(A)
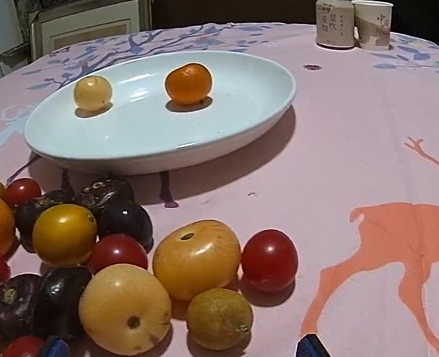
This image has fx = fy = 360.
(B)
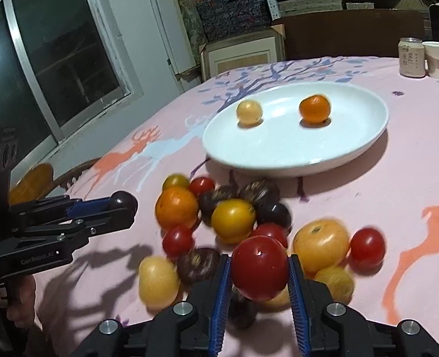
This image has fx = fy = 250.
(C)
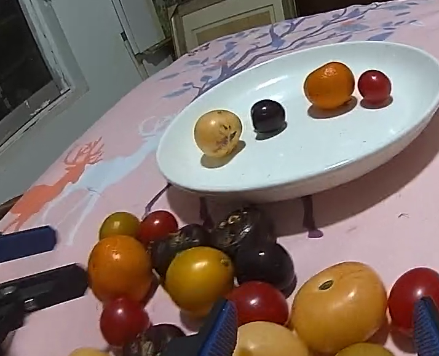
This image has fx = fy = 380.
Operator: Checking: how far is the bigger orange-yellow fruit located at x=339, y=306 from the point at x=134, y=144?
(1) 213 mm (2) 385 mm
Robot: (2) 385 mm
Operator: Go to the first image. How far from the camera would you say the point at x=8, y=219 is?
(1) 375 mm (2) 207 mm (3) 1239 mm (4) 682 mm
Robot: (2) 207 mm
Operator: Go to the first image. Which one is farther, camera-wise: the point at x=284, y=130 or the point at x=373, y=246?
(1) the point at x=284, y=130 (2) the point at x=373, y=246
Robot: (1) the point at x=284, y=130
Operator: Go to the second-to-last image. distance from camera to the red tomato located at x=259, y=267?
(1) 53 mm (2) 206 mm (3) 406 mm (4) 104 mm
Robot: (4) 104 mm
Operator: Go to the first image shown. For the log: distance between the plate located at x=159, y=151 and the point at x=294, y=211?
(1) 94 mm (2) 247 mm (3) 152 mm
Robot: (1) 94 mm
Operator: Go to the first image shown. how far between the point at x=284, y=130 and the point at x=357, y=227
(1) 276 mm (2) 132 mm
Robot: (2) 132 mm
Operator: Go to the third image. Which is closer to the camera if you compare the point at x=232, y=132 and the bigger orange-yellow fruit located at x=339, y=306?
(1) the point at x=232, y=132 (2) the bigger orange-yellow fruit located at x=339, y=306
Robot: (2) the bigger orange-yellow fruit located at x=339, y=306
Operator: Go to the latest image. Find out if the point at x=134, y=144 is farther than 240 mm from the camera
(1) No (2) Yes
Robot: (2) Yes
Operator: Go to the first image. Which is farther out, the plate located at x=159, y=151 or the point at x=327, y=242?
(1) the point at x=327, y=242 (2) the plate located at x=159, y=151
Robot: (2) the plate located at x=159, y=151
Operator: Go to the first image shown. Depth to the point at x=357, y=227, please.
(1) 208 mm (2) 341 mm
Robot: (1) 208 mm
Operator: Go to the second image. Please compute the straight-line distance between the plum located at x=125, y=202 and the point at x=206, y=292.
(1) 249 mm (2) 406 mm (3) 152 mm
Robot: (3) 152 mm
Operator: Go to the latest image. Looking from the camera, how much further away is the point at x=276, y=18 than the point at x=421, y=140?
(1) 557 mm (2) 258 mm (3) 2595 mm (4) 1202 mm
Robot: (4) 1202 mm
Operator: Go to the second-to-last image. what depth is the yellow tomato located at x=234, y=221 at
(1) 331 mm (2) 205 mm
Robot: (2) 205 mm
